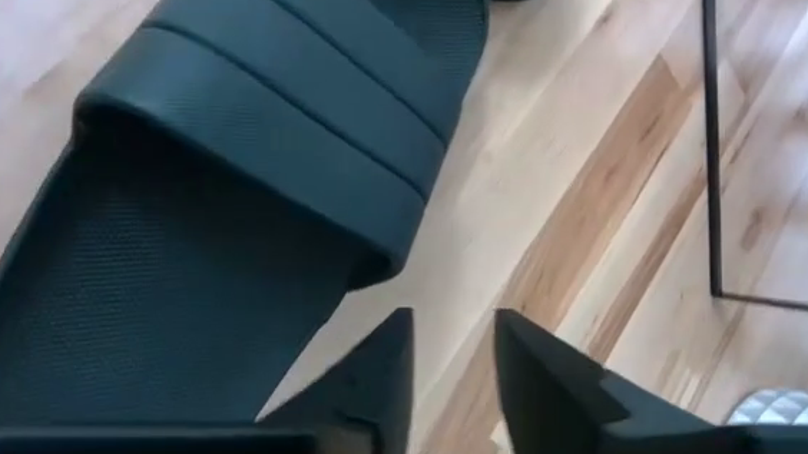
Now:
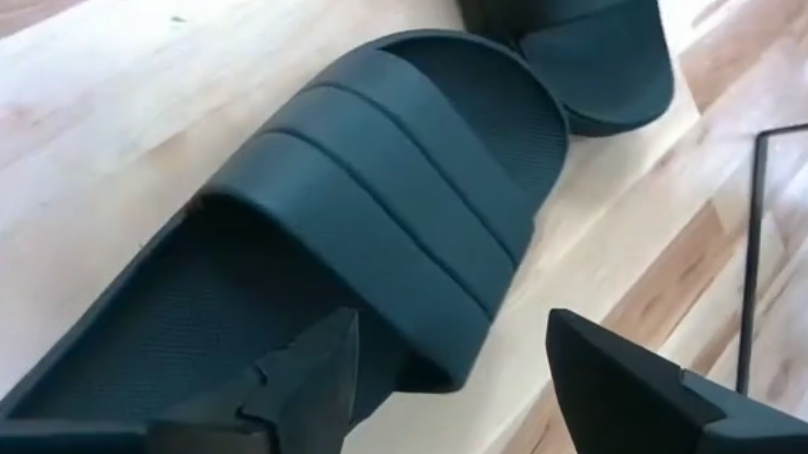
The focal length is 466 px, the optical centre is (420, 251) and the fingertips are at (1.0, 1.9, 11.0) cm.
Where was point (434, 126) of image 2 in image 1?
[323, 1]
